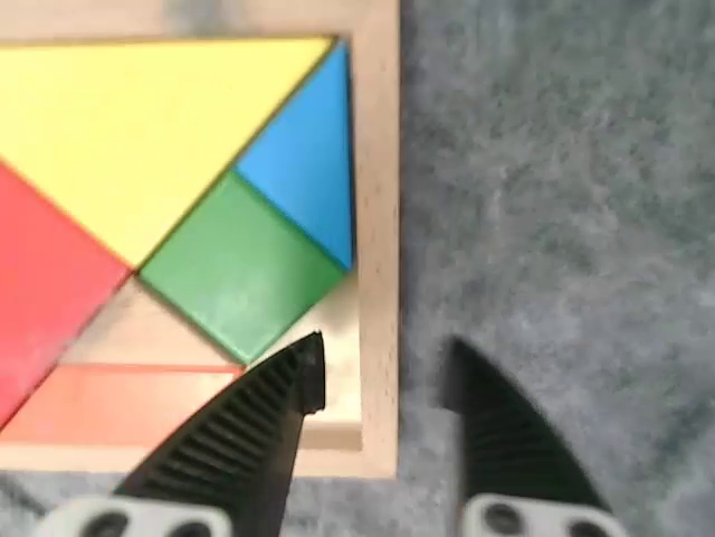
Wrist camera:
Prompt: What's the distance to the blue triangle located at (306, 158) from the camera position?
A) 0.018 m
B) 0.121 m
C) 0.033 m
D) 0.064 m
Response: B) 0.121 m

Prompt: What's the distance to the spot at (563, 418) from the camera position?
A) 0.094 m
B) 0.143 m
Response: B) 0.143 m

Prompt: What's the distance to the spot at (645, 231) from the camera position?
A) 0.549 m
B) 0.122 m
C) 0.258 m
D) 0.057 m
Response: B) 0.122 m

